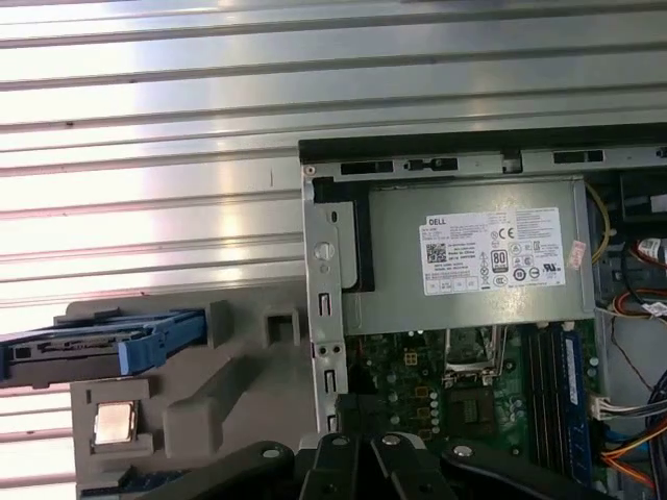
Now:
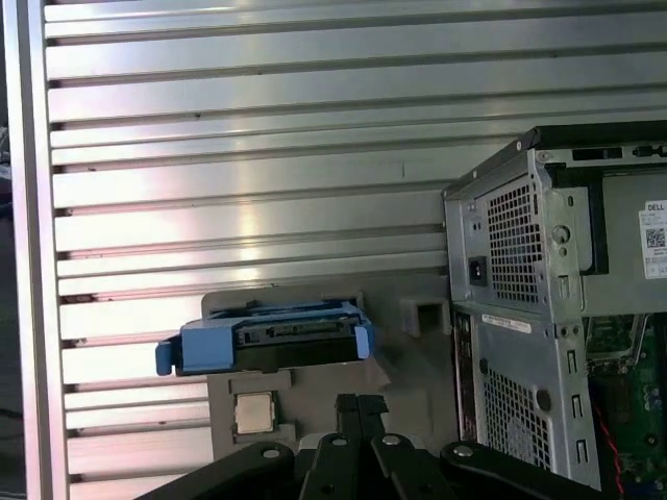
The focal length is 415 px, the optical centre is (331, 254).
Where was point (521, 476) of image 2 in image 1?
on the gripper
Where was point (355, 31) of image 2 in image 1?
[228, 39]
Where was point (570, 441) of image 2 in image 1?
hidden
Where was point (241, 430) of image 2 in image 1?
[99, 440]
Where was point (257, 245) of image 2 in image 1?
[129, 254]
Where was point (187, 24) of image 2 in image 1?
[59, 32]
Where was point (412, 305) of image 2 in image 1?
[262, 316]
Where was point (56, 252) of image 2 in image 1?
out of view
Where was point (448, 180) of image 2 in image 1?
hidden
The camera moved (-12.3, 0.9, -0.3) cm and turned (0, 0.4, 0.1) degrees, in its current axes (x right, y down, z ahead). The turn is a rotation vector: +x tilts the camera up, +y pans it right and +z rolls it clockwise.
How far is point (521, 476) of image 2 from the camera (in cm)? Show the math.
Match in image 1: it moves with the camera, so can't triangulate
Depth ~ 9.8 cm
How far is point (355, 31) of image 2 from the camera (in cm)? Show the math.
Match in image 1: (228, 39)
Lens distortion: small
Corrected for the turn = (228, 39) rotated by (0, -0.4, -0.1) degrees = (225, 39)
Disparity in x = 225 - 355 = -130 px
Pixels from centre = 225 - 331 = -106 px
Depth = (focal length * move right - pixels from centre * move ahead) / disparity = (415 * (-12.3) - (-106) * (-0.3)) / (-130) = (-5104.5 - 31.8) / (-130) = -5136.3 / (-130) = 39.5 cm
